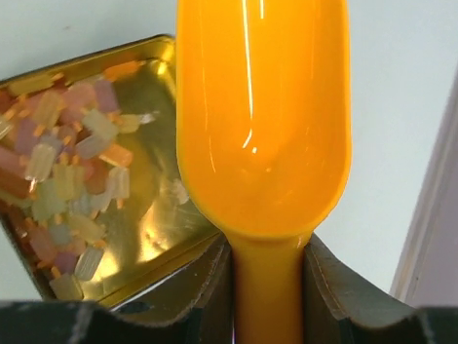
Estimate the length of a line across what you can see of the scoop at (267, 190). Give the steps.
Actual size ≈ 4.6 cm
Endpoints: (187, 190), (342, 190)
Size in pixels = 342 - 187 = 155 px
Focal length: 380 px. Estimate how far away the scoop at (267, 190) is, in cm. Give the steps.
Depth = focal length × actual size / size in pixels = 380 × 4.6 / 155 = 11.3 cm
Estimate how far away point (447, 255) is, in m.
0.491
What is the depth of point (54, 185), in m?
0.284
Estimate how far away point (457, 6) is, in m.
0.528
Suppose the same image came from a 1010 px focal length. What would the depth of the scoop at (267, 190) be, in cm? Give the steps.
Depth = focal length × actual size / size in pixels = 1010 × 4.6 / 155 = 30.0 cm
